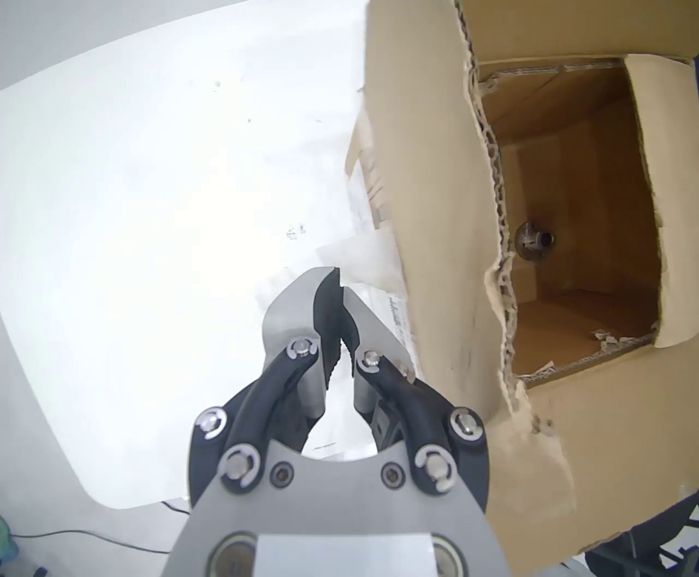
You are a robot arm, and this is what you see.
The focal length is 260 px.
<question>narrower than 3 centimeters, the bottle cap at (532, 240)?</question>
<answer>nope</answer>
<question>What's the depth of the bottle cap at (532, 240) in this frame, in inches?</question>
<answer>13.1 inches</answer>
